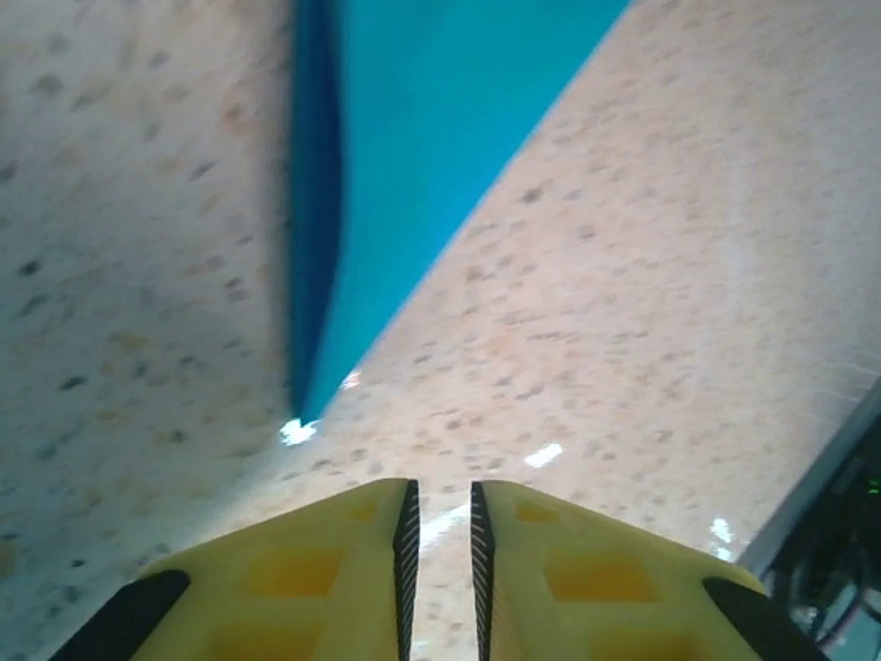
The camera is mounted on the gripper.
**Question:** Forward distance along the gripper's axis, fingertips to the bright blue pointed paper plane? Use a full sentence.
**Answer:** For the fingertips to be even with the bright blue pointed paper plane, the arm must advance 5.2 cm.

